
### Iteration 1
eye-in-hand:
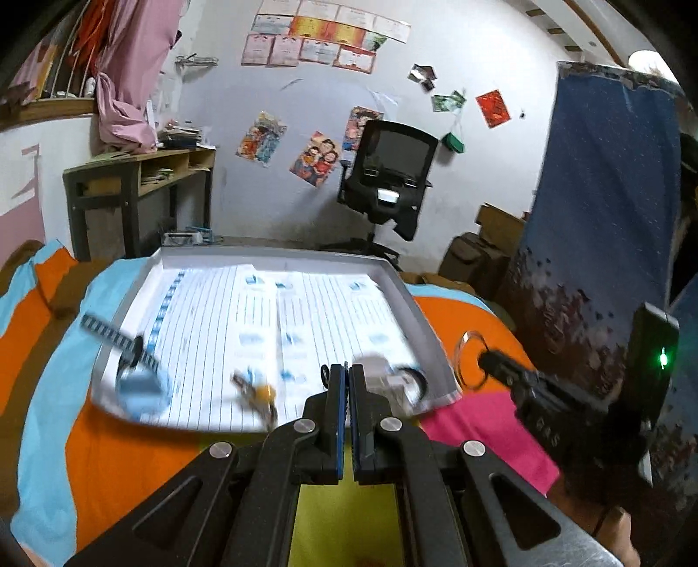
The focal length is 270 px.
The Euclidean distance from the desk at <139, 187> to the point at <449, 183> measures 7 feet.
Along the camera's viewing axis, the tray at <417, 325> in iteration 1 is 1 foot out.
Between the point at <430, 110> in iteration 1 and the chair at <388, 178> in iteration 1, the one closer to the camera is the chair at <388, 178> in iteration 1.

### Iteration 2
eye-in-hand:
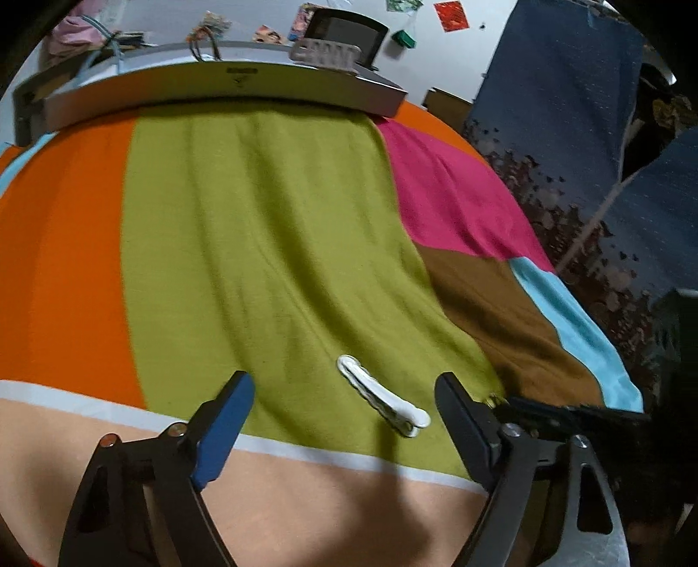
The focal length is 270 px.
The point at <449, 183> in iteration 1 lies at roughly 7 feet from the camera.
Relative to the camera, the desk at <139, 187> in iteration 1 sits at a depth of 2 feet.
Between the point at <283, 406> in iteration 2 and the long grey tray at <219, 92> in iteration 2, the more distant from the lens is the long grey tray at <219, 92> in iteration 2.
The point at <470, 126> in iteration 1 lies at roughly 6 feet from the camera.
